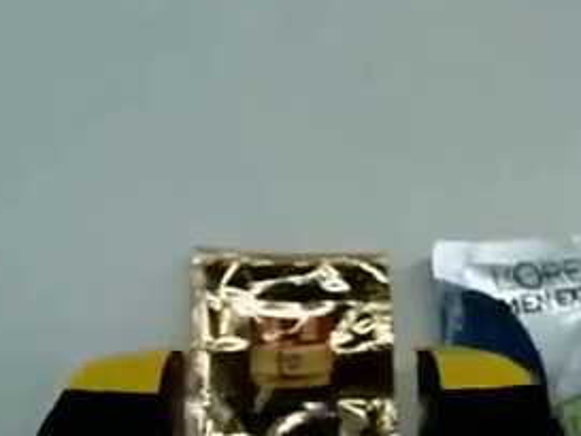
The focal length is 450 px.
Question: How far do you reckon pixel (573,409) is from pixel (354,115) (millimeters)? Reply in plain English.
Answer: The real-world distance between pixel (573,409) and pixel (354,115) is approximately 143 millimeters.

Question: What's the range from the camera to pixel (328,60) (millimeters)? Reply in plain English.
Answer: Pixel (328,60) has a depth from the camera of 184 millimeters.

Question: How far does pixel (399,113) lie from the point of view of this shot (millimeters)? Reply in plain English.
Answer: In camera coordinates, pixel (399,113) has a depth of 177 millimeters.

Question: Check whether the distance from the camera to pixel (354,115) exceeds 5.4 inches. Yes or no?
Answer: yes

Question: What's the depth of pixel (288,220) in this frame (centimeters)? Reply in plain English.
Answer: Seen from the camera, pixel (288,220) lies at a depth of 15.2 centimeters.

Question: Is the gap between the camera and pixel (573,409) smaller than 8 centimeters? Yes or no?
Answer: no

